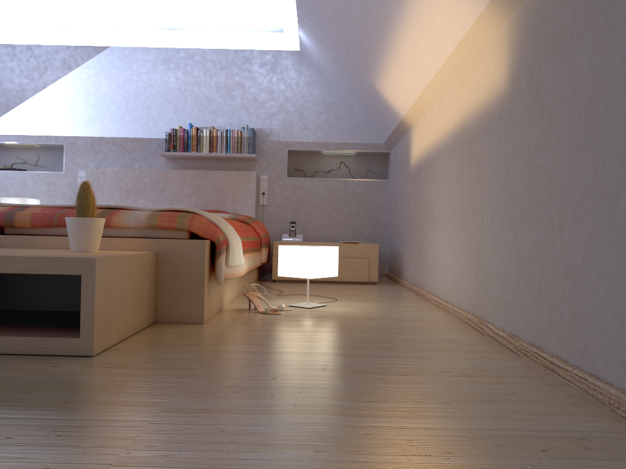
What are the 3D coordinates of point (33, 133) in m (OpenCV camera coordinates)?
(-2.76, -1.00, 5.35)

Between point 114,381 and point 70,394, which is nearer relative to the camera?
point 70,394

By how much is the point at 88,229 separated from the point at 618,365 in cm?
177

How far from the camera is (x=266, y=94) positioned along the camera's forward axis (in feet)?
17.5

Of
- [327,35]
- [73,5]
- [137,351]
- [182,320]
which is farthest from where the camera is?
[73,5]

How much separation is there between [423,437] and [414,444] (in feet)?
0.15

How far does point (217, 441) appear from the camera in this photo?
40.1 inches

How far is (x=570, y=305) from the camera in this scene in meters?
1.52

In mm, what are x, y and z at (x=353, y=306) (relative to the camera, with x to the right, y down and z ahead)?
(225, 400, 2994)

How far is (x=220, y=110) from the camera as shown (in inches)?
210

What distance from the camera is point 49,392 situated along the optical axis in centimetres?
129

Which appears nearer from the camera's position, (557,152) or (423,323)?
(557,152)

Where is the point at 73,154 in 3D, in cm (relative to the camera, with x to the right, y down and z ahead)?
(-236, -79, 535)

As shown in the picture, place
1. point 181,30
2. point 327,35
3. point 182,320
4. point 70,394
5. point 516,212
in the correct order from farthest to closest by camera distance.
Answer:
point 181,30 > point 327,35 > point 182,320 > point 516,212 > point 70,394

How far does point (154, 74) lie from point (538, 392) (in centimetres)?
491

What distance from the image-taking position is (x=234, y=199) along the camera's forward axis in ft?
17.2

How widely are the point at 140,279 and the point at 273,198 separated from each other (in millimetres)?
3288

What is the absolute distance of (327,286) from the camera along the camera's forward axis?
13.5 feet

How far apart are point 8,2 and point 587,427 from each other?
215 inches

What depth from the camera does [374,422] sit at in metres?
1.14

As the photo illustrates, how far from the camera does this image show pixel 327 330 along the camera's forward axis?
2228 mm

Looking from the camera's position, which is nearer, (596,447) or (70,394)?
(596,447)

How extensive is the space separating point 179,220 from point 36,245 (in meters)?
0.60
